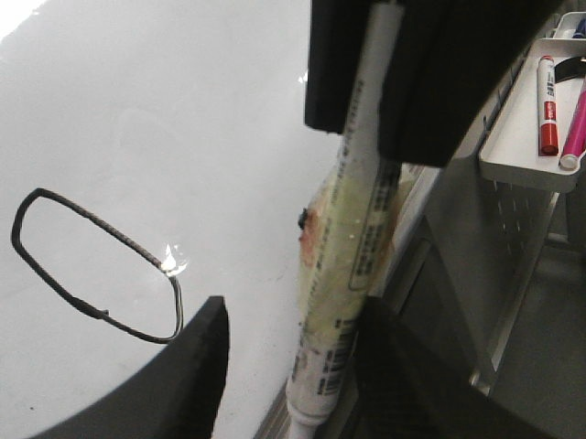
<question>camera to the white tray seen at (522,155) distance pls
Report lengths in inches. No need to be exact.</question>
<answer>17</answer>
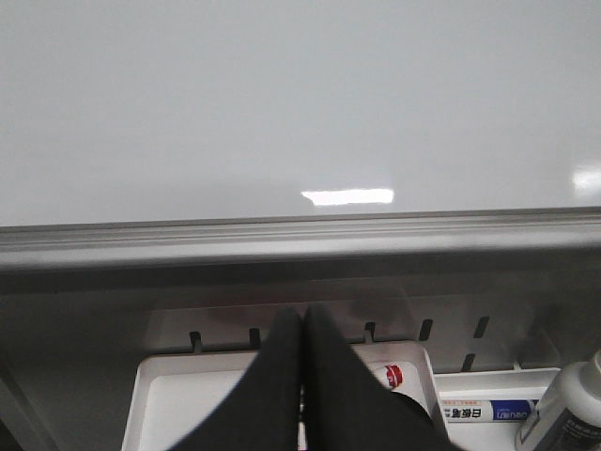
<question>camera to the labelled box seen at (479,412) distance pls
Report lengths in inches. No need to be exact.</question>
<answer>14</answer>
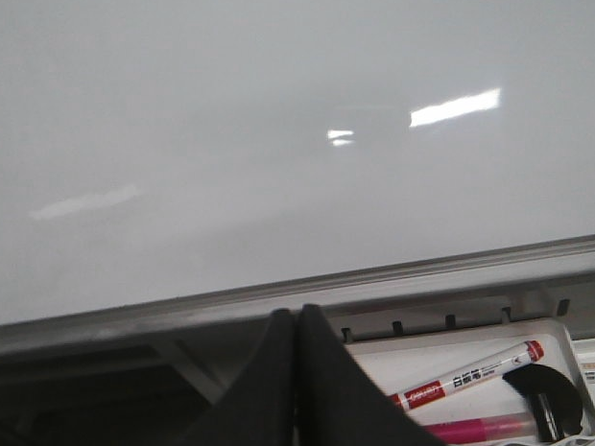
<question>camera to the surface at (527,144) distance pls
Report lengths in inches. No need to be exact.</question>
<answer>9</answer>
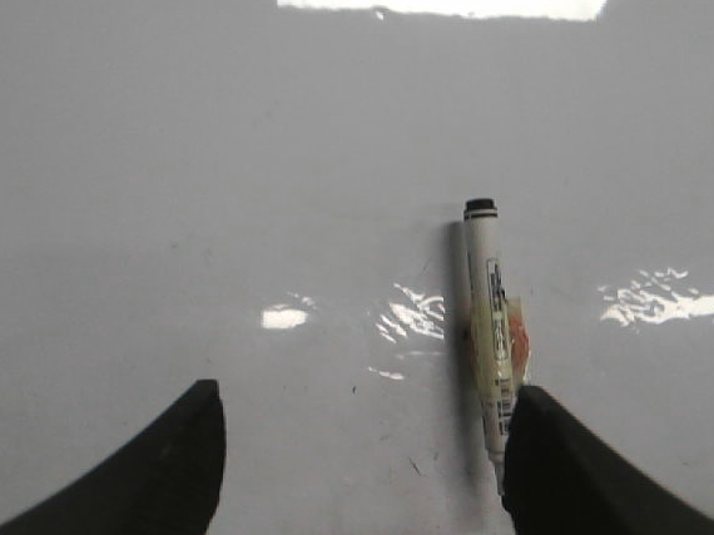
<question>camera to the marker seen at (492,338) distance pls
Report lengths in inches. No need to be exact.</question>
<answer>11</answer>
